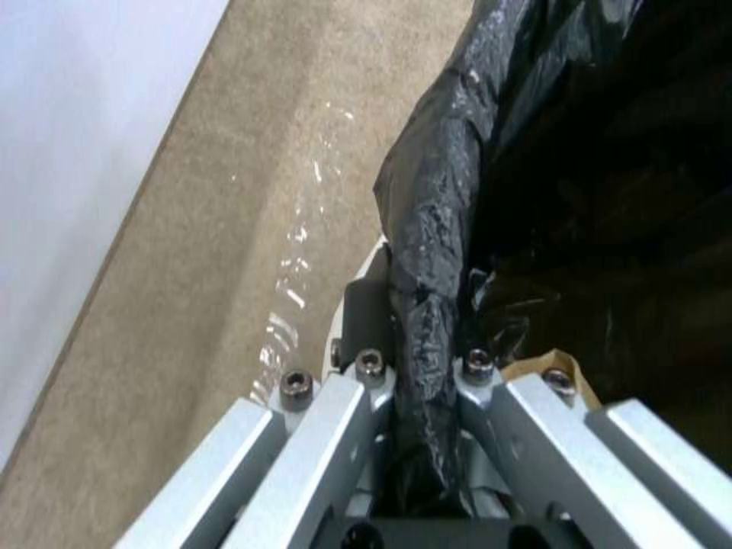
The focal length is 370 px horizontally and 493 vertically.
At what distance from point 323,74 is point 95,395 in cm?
42.4

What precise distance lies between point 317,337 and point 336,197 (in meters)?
0.146

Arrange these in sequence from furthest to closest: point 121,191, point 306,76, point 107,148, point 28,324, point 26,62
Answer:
point 306,76
point 121,191
point 107,148
point 28,324
point 26,62

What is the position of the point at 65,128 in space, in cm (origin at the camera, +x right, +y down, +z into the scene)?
(-25.9, -9.5, 31.9)

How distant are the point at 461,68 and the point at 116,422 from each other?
41.7cm

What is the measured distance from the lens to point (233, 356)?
1.358 ft

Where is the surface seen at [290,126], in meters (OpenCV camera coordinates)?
(-0.105, -0.156, 0.521)

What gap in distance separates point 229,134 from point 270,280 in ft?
0.563

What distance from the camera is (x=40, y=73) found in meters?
0.281

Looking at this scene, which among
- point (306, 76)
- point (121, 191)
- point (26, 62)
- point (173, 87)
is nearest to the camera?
point (26, 62)

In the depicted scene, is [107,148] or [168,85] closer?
[107,148]

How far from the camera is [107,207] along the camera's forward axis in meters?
0.404

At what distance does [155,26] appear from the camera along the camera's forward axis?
40.6 cm

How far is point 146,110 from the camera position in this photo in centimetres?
43.0

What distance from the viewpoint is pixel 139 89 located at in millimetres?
408

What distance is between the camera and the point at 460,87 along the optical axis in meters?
0.117

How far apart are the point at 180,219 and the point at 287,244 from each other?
132 mm

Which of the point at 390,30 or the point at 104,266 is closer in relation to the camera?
the point at 104,266

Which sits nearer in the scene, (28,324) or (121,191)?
(28,324)

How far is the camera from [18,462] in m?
0.355

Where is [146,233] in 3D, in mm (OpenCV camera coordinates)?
(-261, -37, 443)

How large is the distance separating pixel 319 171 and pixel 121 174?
23.1cm

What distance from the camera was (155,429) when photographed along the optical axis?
38.0 centimetres
